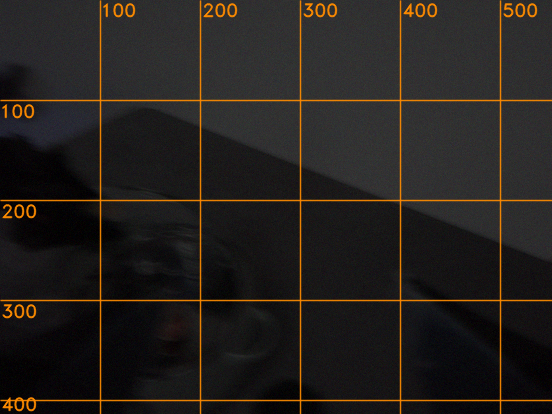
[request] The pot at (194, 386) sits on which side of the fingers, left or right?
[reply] left
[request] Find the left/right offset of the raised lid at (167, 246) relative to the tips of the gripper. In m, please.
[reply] 0.159 to the left
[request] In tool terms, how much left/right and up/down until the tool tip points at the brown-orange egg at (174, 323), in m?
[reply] 0.145 to the left, 0.264 down
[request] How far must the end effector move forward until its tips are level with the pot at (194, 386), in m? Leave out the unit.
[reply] 0.209
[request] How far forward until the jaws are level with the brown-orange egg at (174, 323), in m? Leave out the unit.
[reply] 0.317
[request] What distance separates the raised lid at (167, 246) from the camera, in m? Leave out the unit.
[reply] 0.541
